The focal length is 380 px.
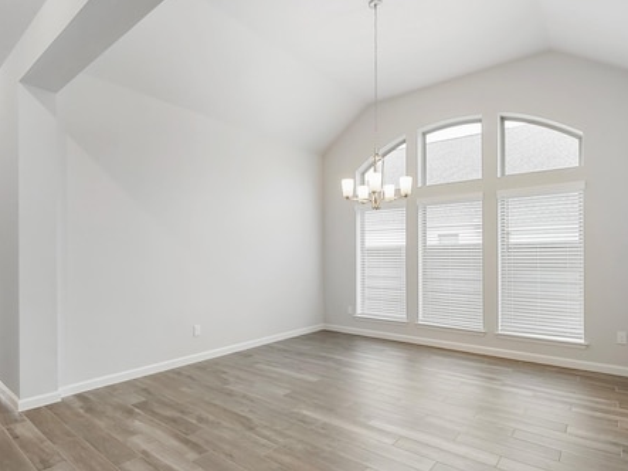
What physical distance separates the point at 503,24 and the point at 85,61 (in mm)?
3944

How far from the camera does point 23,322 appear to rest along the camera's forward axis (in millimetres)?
3291

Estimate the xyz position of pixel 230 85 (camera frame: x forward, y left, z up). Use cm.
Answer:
(462, 98, 177)

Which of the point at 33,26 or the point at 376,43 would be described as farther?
the point at 376,43

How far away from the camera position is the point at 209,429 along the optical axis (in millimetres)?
2868

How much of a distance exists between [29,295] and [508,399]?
4.27 m

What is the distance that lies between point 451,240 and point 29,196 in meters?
4.73

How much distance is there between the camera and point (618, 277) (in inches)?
157

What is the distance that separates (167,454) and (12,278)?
2.20m

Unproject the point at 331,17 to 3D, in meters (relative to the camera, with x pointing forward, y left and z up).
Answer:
(3.88, -0.18, 2.17)

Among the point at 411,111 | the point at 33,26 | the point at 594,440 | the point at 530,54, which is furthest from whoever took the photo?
the point at 411,111

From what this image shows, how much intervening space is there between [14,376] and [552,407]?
462 centimetres

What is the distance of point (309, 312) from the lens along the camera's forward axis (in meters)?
6.33

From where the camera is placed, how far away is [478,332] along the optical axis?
486 cm

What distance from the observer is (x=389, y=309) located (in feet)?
19.2

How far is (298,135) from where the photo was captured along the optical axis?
5.96 meters

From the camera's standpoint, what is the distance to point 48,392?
340 centimetres

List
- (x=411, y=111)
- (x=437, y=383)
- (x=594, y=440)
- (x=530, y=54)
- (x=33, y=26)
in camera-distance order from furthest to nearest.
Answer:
(x=411, y=111) → (x=530, y=54) → (x=437, y=383) → (x=33, y=26) → (x=594, y=440)

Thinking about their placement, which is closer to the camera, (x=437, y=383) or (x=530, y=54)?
(x=437, y=383)

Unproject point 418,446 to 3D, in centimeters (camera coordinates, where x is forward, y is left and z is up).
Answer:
(256, -72, -144)

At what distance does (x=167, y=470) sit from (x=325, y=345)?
3.28m

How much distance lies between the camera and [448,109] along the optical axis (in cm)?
519

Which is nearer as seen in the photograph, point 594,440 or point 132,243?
point 594,440
